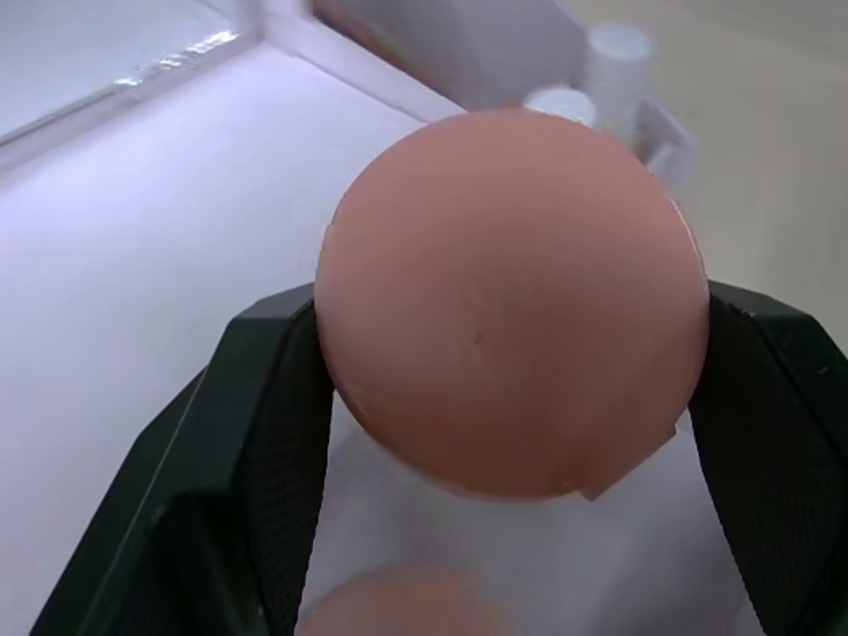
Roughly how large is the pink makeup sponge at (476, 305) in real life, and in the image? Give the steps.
Real size ≈ 5.4 cm
Endpoints: (315, 305), (707, 305)
Size in the image = 707 − 315 = 392 px
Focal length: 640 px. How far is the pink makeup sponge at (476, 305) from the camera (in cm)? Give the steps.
Distance from the camera = focal length × real size ÷ size in the image = 640 × 5.4 ÷ 392 = 8.8 cm
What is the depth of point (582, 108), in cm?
20.8
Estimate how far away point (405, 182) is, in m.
0.091
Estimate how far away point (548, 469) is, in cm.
8.3
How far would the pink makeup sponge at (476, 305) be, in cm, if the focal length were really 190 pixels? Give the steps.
Distance from the camera = focal length × real size ÷ size in the image = 190 × 5.4 ÷ 392 = 2.6 cm
